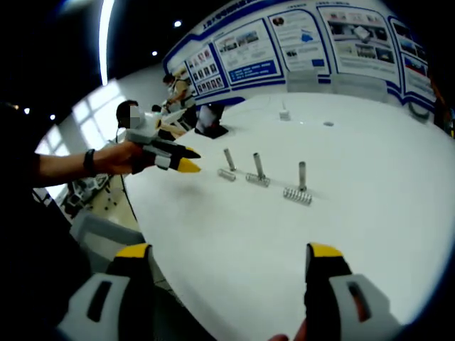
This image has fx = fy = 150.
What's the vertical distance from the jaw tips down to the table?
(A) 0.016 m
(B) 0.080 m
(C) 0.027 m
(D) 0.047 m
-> (B) 0.080 m
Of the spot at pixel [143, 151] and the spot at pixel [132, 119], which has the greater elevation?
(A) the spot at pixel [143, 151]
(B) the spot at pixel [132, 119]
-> (B) the spot at pixel [132, 119]
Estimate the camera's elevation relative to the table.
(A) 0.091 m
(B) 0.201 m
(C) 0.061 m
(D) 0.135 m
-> (B) 0.201 m
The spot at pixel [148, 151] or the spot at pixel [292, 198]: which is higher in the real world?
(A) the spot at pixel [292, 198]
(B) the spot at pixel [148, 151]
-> (B) the spot at pixel [148, 151]
